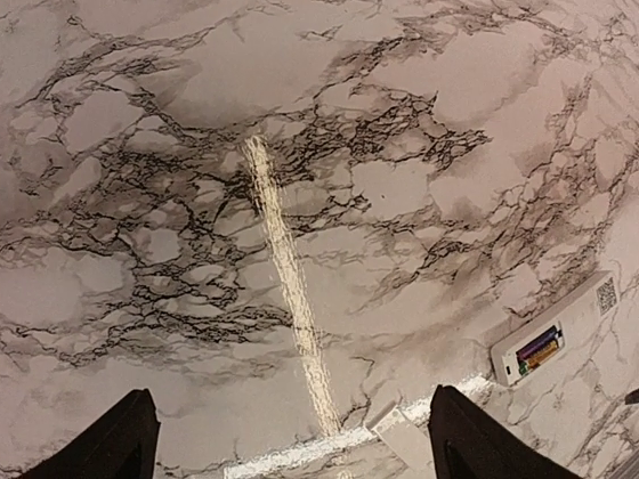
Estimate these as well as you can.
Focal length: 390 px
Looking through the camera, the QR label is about 0.250 m away.
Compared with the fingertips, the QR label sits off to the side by 0.270 m to the right.
